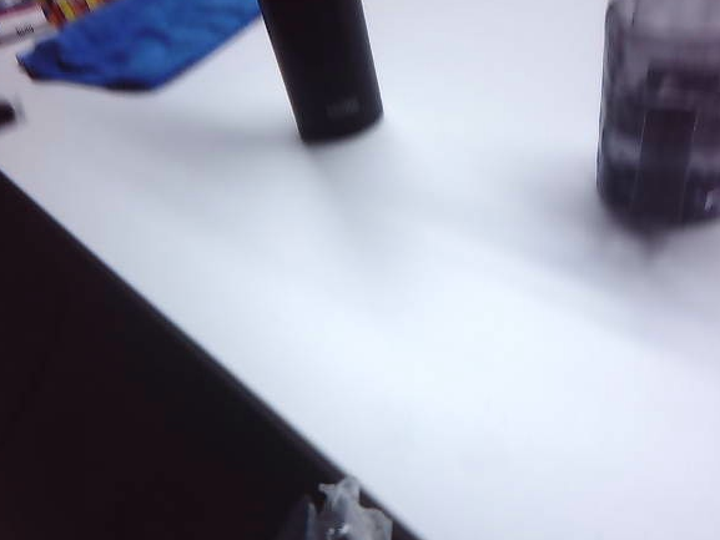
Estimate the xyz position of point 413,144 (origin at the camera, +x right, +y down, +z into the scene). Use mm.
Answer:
(35, -83, 376)

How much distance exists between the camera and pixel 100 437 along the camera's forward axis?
118.3 cm

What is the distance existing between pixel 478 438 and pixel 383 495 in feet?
0.13

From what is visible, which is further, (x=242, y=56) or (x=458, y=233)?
(x=242, y=56)

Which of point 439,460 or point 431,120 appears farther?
point 431,120

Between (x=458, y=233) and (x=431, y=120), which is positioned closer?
(x=458, y=233)

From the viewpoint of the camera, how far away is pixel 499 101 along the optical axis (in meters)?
0.39

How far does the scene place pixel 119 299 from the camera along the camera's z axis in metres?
0.34

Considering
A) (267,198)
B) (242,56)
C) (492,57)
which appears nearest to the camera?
(267,198)

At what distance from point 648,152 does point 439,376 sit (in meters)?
0.14

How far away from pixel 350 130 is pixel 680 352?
258mm

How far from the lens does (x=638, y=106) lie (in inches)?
9.46

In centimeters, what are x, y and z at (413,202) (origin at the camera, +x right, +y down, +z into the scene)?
(3.1, -3.9, 32.8)

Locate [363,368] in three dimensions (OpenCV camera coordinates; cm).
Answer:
(0.2, 4.3, 24.6)

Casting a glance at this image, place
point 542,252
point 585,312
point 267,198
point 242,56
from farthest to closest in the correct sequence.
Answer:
point 242,56
point 267,198
point 542,252
point 585,312

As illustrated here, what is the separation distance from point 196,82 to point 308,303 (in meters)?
0.33

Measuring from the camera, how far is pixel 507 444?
207 mm

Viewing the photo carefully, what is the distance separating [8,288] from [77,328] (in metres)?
0.36

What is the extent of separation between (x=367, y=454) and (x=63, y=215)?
298 mm

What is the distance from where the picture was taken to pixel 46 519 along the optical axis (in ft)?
3.52

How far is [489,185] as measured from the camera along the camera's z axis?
0.33 meters

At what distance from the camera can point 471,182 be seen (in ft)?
1.09

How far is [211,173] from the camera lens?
0.40 meters
